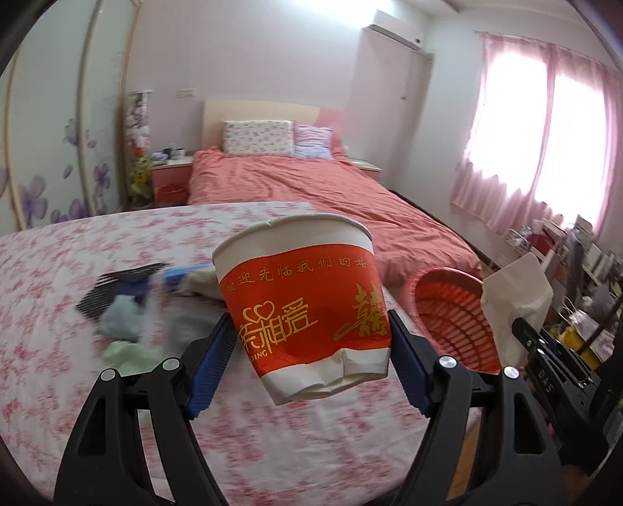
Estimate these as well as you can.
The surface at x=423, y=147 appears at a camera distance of 8.9 feet.
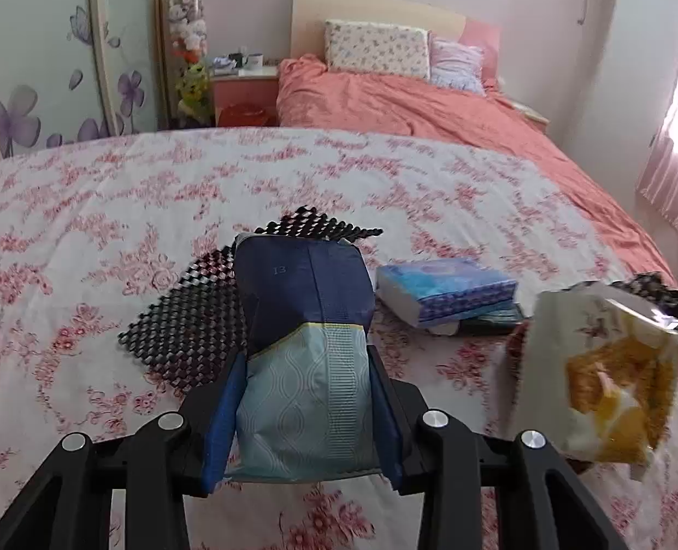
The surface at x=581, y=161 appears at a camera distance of 7.9 feet.
